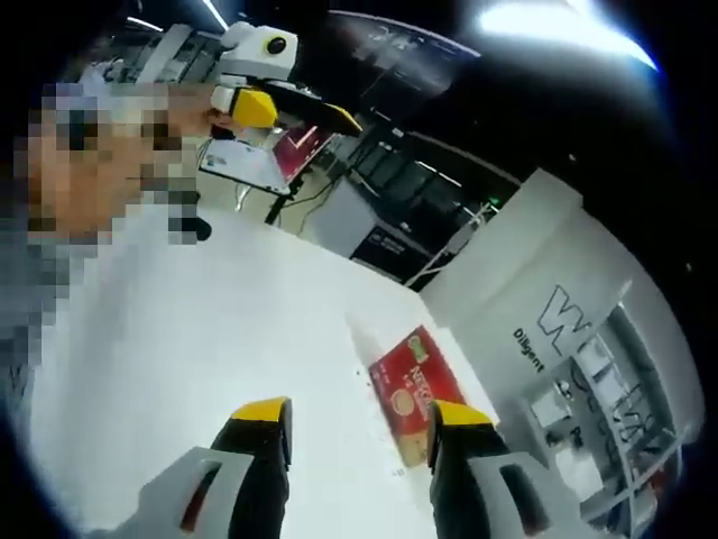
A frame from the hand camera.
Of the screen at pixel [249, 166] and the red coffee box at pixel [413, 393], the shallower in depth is the red coffee box.
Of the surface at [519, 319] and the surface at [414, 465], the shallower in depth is the surface at [414, 465].
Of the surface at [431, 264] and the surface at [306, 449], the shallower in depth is the surface at [306, 449].
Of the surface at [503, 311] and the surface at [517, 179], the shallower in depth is the surface at [503, 311].
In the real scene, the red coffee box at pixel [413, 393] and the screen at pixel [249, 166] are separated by 0.7 meters, point to point.
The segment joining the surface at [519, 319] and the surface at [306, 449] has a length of 2.5 meters.
